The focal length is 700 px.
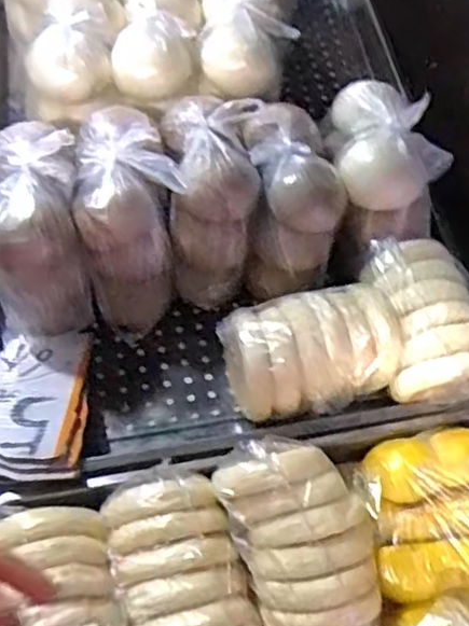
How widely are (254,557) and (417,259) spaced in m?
0.37

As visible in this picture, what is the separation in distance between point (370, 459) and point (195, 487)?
0.652 ft

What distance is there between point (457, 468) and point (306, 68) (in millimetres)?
661

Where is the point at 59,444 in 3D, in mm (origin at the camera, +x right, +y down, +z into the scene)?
(-175, 133, 702)

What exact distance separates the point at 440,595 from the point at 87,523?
34.1 cm

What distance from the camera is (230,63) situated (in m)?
0.85

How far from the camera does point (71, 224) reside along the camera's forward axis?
0.72 metres

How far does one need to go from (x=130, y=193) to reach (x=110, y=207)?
26 millimetres

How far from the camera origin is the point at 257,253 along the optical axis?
809 millimetres

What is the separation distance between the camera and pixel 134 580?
618 mm

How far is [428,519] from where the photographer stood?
679 mm

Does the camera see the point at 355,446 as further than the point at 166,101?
No

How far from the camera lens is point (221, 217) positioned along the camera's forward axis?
2.466 feet

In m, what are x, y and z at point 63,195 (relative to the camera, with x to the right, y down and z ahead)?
(-0.180, -0.123, 0.749)

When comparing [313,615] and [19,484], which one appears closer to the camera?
[313,615]

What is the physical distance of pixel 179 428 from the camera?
2.593ft

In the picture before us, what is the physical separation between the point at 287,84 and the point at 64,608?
0.78 metres

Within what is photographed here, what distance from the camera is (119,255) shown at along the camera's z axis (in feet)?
2.54

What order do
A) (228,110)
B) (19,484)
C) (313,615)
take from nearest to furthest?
(313,615)
(19,484)
(228,110)

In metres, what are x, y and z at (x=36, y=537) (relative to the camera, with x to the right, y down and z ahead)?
(-0.177, 0.201, 0.620)

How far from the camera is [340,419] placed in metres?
0.76

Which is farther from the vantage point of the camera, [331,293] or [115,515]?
[331,293]

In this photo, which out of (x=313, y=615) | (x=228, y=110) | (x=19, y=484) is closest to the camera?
(x=313, y=615)
